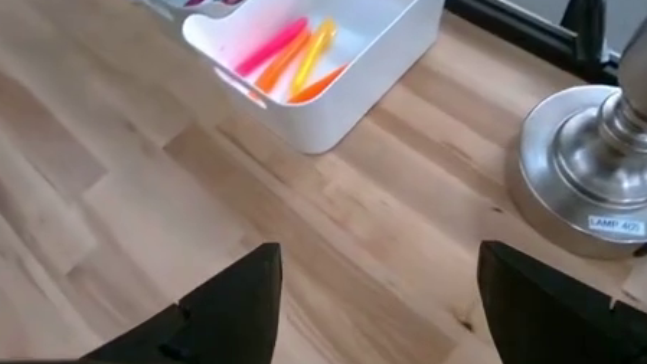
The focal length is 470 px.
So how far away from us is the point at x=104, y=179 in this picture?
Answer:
It's roughly 405mm from the lens.
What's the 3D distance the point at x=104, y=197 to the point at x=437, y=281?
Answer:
About 278mm apart.
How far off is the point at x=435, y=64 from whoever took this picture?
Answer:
412mm or so.
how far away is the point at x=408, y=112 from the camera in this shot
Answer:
It's 392mm away.
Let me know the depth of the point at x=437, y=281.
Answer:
About 324mm.
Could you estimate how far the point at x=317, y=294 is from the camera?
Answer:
The depth is 332mm.
